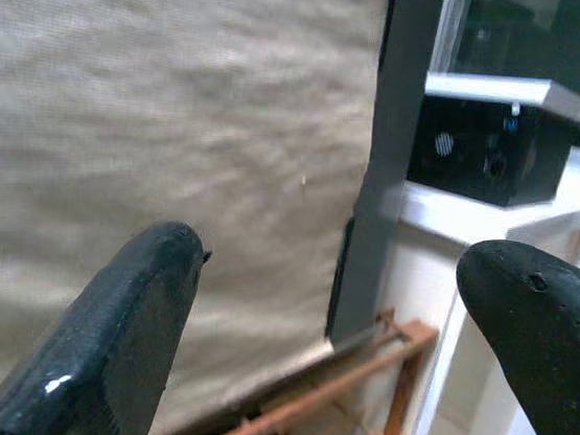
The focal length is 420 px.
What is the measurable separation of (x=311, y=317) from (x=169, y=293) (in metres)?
0.316

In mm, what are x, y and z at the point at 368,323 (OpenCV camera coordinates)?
(88, 119, 477)

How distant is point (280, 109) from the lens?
28.6 centimetres

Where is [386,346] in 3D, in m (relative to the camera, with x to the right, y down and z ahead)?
(0.119, 0.160, 0.525)

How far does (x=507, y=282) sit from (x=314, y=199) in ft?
0.830

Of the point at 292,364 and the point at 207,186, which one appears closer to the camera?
the point at 207,186

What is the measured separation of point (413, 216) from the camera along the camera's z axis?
1.807ft

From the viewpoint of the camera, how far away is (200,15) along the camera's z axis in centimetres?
23.4

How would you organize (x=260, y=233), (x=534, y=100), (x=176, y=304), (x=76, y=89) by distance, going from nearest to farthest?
(x=176, y=304) < (x=76, y=89) < (x=260, y=233) < (x=534, y=100)

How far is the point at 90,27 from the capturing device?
20.3cm

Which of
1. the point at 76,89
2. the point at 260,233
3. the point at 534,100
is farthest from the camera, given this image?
the point at 534,100

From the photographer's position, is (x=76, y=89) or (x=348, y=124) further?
(x=348, y=124)

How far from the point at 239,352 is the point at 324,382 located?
0.140 meters

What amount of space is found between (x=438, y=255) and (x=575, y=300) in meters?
0.507

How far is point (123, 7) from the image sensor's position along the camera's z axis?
0.209 metres

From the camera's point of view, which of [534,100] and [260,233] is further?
[534,100]

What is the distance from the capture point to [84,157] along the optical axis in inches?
8.47

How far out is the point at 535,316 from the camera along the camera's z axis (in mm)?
75

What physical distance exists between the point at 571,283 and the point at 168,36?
22.0 centimetres

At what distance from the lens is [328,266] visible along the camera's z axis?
379 mm

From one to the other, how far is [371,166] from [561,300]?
320 mm

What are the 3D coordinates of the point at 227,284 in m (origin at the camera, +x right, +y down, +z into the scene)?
(-0.045, 0.048, 0.303)

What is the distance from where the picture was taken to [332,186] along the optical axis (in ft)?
1.128
